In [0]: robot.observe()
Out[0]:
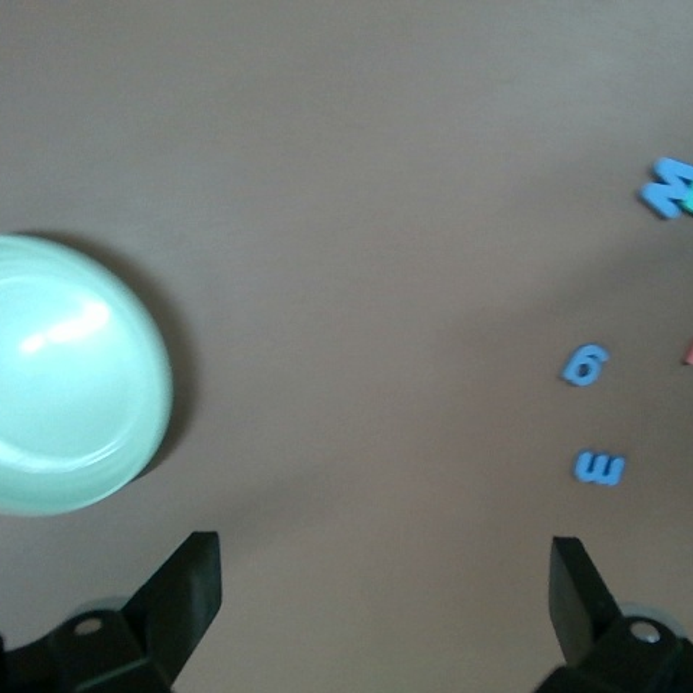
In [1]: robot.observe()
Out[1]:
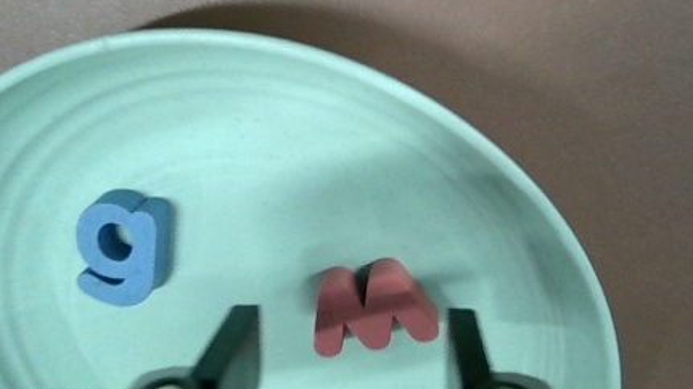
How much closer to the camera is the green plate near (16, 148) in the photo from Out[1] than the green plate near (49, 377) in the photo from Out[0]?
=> 24.2 centimetres
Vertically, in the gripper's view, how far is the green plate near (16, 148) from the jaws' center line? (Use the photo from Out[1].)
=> 5.5 centimetres up
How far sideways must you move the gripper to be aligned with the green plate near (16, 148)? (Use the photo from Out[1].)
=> 8.9 centimetres to the left
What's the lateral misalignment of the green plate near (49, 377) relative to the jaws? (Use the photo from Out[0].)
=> 26.2 centimetres to the left
